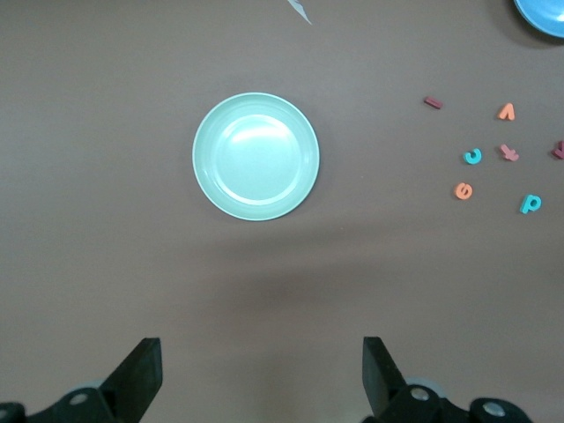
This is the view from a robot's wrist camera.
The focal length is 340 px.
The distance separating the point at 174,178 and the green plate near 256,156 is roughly 0.143 m.
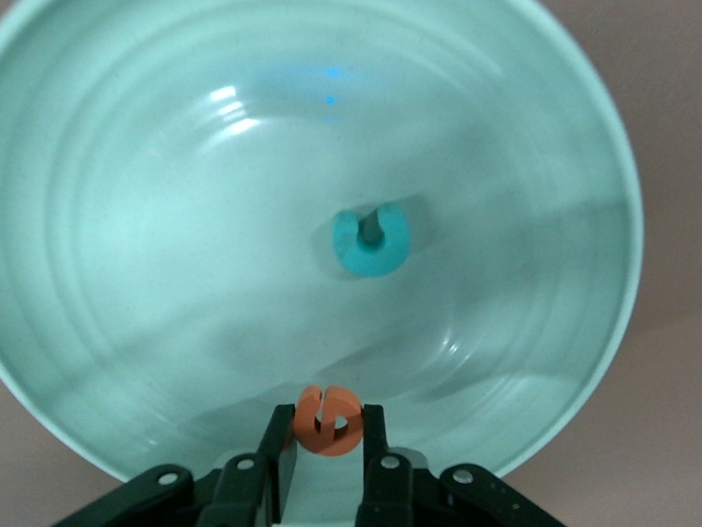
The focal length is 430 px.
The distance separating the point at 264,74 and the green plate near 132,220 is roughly 0.061 m.
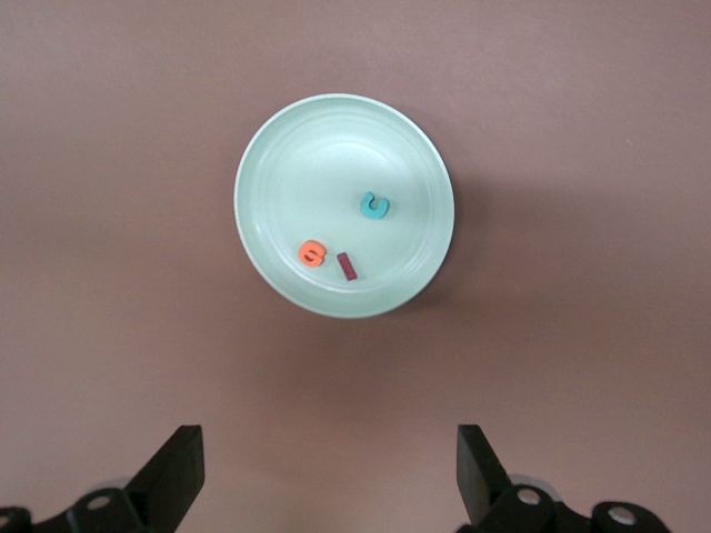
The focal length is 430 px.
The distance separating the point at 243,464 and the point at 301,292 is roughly 0.261 m.
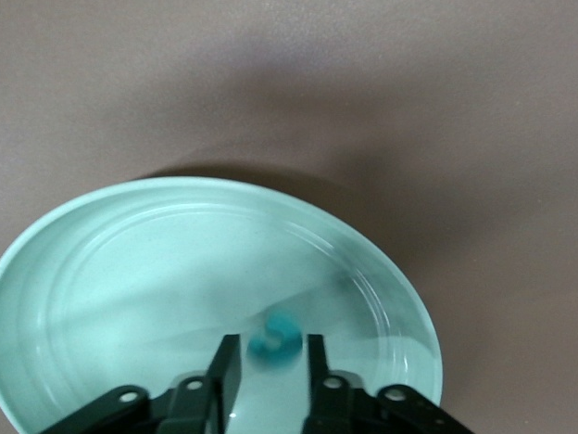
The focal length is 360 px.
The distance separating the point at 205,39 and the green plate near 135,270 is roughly 0.094 m.
